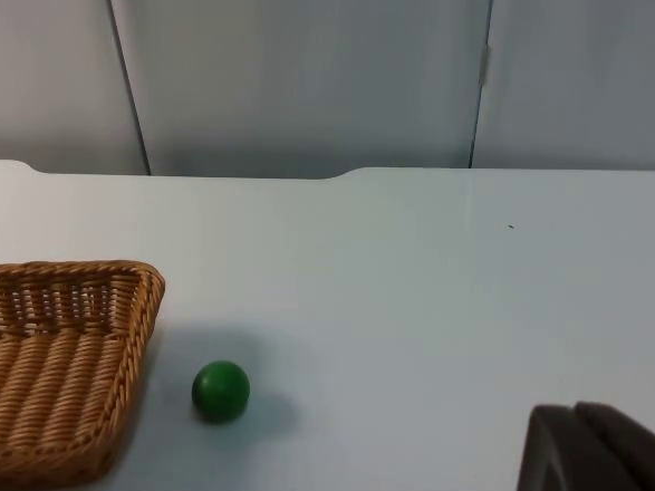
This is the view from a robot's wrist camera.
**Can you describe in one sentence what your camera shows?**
A green ball sits on a white surface beside a brown wicker basket, with grey panels behind and a dark gripper part at the lower right.

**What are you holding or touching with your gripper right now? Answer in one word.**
Nothing

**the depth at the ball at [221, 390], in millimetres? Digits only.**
496

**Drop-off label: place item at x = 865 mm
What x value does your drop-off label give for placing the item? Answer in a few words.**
865 mm

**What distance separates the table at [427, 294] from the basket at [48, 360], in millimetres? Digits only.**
330

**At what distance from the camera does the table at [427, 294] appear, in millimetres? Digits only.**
623

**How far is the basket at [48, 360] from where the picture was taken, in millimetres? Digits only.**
545

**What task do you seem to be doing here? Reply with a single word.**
Sorting

